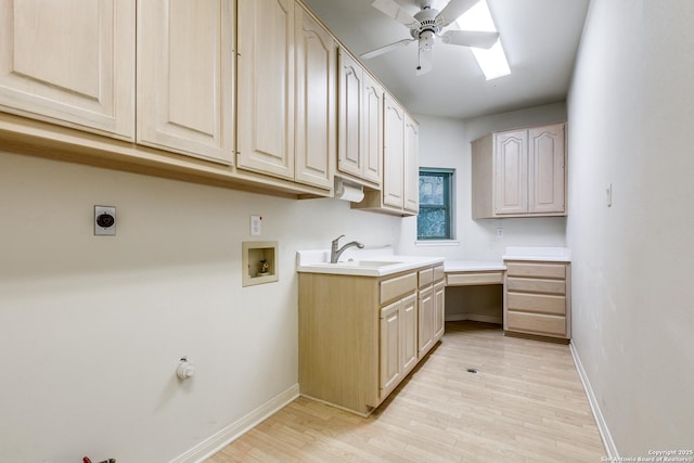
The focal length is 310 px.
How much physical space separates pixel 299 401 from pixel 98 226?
1673mm

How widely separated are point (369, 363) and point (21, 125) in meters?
1.90

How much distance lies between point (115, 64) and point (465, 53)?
2830mm

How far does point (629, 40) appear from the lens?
138 centimetres

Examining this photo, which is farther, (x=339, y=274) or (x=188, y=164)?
(x=339, y=274)

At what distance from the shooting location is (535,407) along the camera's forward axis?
2.10 metres

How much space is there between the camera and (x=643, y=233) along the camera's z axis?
3.97 feet

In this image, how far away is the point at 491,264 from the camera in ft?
13.4

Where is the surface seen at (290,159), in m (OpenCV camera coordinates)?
(-0.32, -0.40, 1.72)

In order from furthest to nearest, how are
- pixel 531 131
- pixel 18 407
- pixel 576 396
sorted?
1. pixel 531 131
2. pixel 576 396
3. pixel 18 407

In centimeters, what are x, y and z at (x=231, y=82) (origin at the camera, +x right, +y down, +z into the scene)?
(-52, -67, 139)

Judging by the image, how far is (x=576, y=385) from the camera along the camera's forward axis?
94.7 inches

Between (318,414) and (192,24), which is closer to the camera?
(192,24)

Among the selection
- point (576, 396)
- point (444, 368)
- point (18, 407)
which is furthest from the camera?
point (444, 368)

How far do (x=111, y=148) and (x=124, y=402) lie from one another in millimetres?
1062

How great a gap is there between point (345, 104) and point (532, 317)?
122 inches

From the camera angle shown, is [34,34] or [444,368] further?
[444,368]

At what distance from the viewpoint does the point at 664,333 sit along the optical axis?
1015 millimetres

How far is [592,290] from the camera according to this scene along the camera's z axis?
218cm

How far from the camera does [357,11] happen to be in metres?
2.32

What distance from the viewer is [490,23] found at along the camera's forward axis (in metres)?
2.48

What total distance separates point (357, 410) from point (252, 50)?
7.11 ft

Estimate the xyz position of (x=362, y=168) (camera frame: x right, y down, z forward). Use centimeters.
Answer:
(13, -50, 247)
